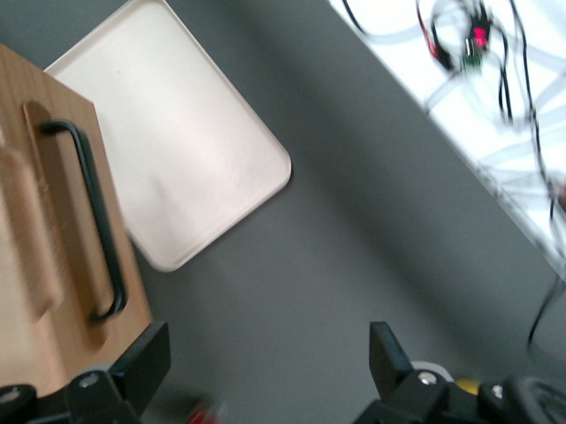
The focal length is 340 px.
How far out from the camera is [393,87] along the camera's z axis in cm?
53.0

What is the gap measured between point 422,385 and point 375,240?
17.62 inches

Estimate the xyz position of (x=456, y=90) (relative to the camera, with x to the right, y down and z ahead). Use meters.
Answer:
(0.264, -0.190, 0.526)

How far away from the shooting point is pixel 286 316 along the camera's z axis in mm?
532

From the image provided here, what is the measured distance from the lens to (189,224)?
54.0 centimetres

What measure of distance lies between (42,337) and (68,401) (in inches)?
7.50

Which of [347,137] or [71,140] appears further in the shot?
[347,137]

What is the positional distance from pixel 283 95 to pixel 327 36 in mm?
117

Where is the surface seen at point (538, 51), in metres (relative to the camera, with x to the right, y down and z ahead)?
(0.389, -0.250, 0.523)

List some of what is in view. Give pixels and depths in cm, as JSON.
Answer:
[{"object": "handle", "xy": [101, 219], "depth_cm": 30.9}]

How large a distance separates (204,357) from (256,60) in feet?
1.565

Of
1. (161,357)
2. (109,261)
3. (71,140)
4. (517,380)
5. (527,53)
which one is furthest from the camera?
(527,53)

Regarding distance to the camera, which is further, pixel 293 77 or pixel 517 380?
pixel 293 77

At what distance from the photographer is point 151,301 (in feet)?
1.775

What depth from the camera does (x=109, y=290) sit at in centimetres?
31.4

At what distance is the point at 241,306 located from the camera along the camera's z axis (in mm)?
535

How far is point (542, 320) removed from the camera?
51.8cm

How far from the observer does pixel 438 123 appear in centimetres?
52.7
